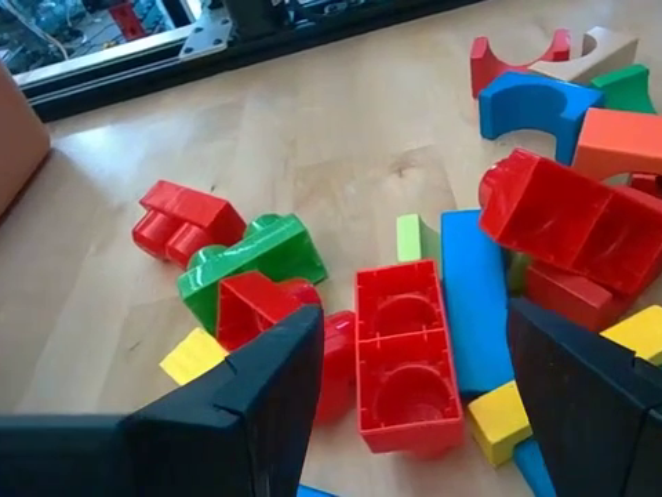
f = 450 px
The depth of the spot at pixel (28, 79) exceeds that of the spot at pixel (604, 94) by 32.9 cm.
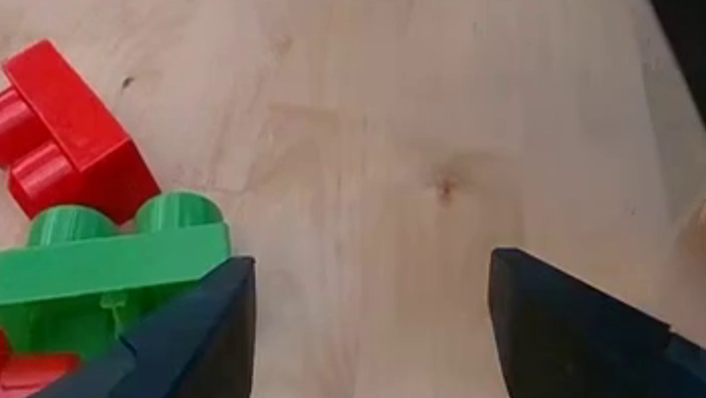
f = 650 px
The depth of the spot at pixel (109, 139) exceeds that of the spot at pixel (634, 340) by 11.7 cm.
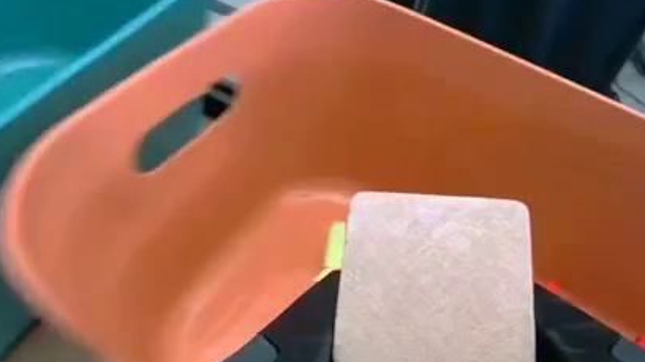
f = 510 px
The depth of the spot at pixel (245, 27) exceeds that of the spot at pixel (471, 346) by 15.1 cm.
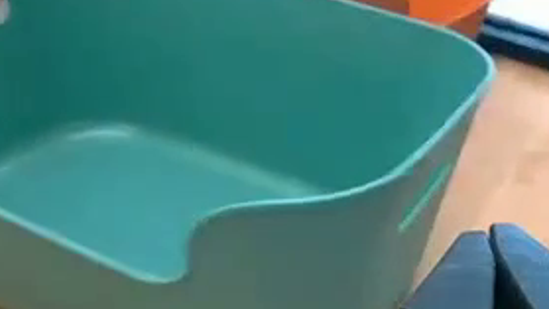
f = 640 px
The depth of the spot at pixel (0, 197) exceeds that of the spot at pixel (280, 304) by 17.0 cm.
